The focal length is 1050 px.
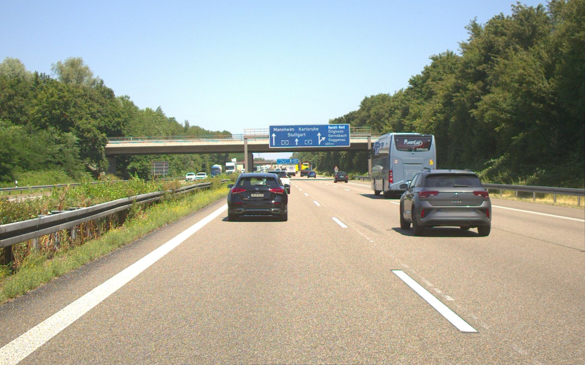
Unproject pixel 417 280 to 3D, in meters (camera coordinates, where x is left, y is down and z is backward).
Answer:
(-1.74, 1.35, -14.55)

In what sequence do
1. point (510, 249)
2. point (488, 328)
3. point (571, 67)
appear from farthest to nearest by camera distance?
point (571, 67) > point (510, 249) > point (488, 328)

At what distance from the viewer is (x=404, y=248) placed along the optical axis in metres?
20.5

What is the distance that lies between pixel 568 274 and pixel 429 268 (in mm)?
2134

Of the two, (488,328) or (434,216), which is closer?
(488,328)

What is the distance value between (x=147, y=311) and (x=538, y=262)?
28.3 ft

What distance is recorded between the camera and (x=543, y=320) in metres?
10.8

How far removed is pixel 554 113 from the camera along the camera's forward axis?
67.1 m

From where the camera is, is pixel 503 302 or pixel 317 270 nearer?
pixel 503 302

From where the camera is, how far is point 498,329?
1014 centimetres

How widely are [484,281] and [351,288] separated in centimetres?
211

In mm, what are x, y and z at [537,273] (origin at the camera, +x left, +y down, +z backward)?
(-3658, 1358, -15631)

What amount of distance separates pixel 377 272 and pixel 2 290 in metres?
5.74

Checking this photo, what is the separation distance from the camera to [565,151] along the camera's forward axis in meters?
66.0

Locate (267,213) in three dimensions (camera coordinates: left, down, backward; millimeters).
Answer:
(686, 852, -28666)

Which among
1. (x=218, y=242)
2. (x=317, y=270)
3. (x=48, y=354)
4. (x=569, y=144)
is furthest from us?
(x=569, y=144)

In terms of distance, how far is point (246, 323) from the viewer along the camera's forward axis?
10.4 meters

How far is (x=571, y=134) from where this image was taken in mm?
65576

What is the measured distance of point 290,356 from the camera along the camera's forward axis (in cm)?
855

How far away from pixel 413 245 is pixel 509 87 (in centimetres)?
5808

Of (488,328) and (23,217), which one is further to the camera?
(23,217)

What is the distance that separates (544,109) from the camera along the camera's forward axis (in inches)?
2654

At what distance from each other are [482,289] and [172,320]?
15.5 feet
